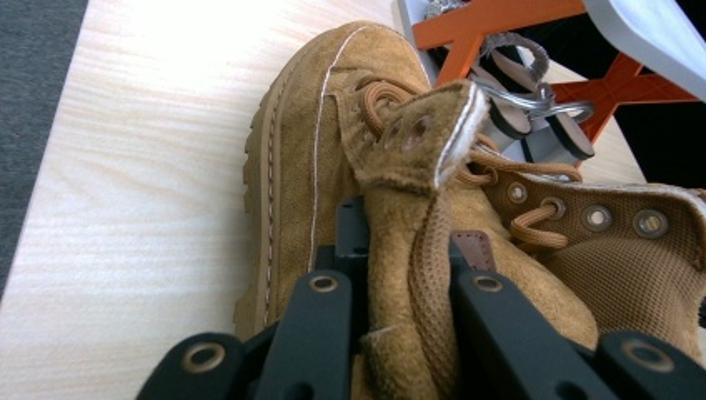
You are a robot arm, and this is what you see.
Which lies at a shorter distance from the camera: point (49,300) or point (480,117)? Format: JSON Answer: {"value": "point (480,117)"}
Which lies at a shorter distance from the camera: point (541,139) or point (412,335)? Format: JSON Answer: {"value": "point (412,335)"}
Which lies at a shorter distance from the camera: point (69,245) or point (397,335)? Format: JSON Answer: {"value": "point (397,335)"}
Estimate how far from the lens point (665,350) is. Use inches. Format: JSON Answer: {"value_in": 2.1}
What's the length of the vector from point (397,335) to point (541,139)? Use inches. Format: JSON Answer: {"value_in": 16.2}
